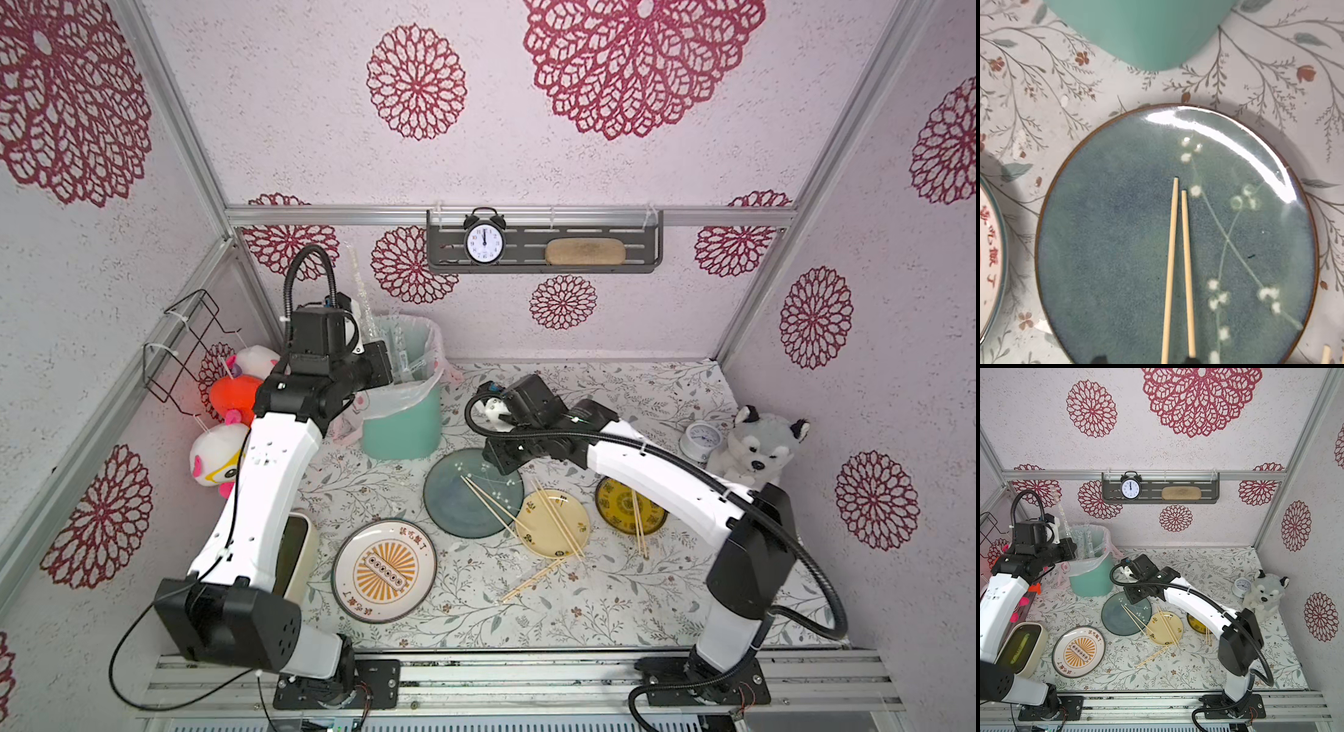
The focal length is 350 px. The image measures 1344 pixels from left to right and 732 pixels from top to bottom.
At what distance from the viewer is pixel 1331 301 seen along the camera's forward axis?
26.6 cm

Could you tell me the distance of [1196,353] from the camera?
0.848 ft

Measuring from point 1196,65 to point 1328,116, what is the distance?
117 mm

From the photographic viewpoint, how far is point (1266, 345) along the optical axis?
24.6 centimetres

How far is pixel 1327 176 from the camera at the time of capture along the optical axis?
28.2 centimetres

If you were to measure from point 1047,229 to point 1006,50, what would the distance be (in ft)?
0.606

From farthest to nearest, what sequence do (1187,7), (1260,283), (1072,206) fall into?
(1072,206)
(1260,283)
(1187,7)

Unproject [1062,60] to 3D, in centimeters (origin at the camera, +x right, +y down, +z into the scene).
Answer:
(-9.7, -11.0, 33.1)

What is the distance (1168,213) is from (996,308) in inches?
6.19

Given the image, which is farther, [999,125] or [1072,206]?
[999,125]

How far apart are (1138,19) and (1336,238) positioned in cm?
21.1

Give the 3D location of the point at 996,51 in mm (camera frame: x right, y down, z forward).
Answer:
(-169, -124, 343)

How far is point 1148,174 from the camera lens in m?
0.288

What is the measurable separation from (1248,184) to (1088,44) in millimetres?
195

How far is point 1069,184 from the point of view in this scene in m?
0.282

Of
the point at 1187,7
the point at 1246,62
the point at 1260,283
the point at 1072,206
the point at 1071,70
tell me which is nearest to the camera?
the point at 1187,7

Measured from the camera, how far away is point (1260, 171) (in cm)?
27.0

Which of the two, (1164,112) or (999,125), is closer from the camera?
(1164,112)

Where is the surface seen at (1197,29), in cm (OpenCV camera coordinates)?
(2.8, -11.3, 27.6)

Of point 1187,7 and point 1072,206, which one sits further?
point 1072,206

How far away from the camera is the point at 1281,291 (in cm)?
25.4

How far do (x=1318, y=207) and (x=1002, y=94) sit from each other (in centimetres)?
30.3

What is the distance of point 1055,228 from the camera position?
0.279 meters
